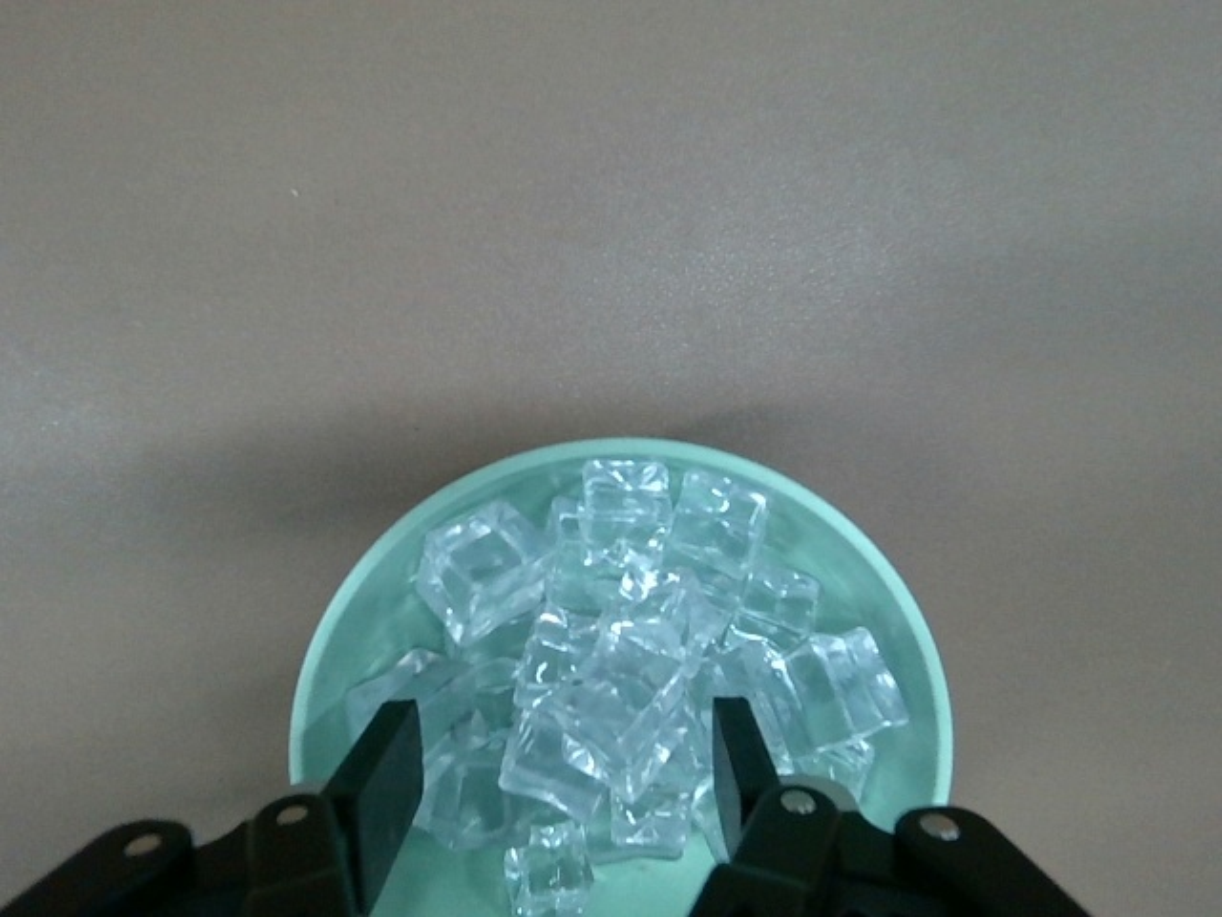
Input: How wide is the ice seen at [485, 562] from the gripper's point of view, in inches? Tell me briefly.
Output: roughly 1.2in
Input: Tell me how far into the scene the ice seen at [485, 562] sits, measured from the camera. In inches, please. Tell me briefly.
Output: 6.4in, roughly.
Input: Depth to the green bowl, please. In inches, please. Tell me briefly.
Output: 6.2in, roughly.
